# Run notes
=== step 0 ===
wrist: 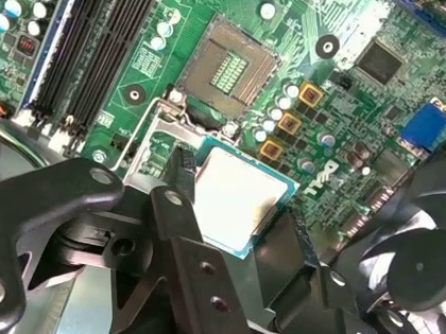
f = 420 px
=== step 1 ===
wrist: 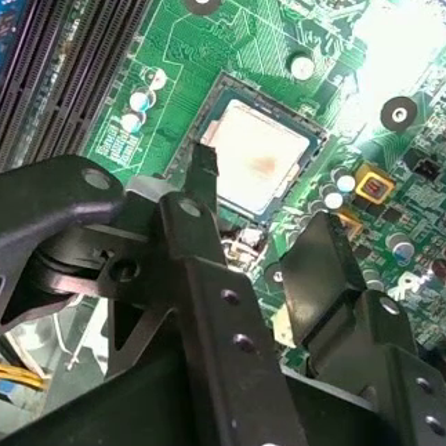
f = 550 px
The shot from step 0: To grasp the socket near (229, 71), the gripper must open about 4 centimetres.
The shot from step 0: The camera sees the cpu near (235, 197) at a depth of 15 centimetres.
